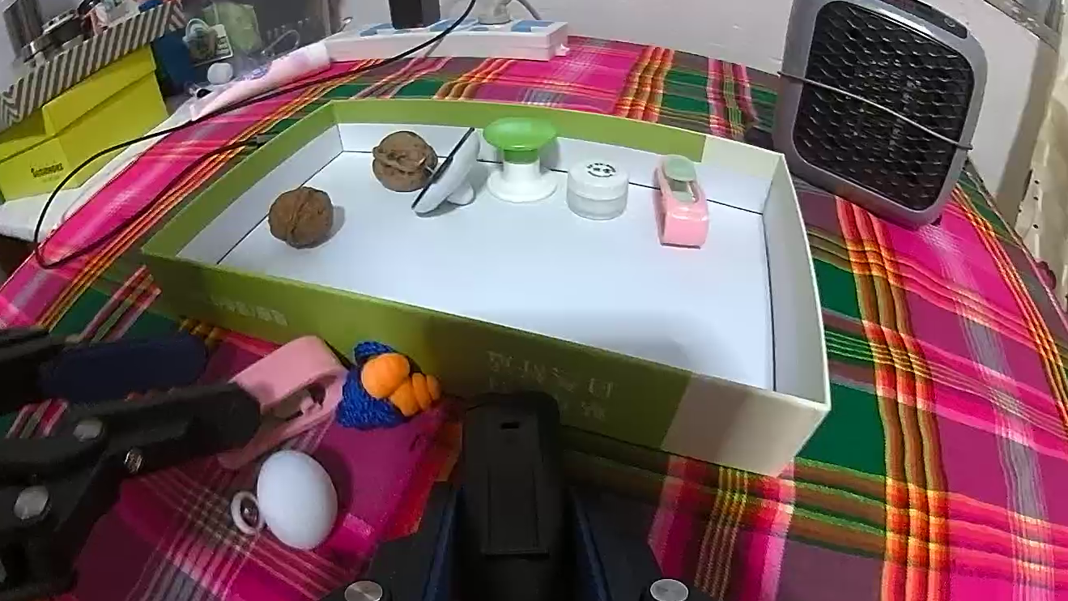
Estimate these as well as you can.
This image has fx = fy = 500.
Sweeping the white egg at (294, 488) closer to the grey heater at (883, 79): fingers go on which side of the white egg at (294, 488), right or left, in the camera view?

left

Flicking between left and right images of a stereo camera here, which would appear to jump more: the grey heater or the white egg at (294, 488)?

the white egg

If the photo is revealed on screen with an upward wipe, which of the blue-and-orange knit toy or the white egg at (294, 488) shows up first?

the white egg

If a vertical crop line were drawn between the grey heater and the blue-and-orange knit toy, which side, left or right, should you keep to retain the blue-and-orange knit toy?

left

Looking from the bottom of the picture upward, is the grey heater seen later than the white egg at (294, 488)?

yes

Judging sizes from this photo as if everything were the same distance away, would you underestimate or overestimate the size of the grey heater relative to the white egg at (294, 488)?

underestimate

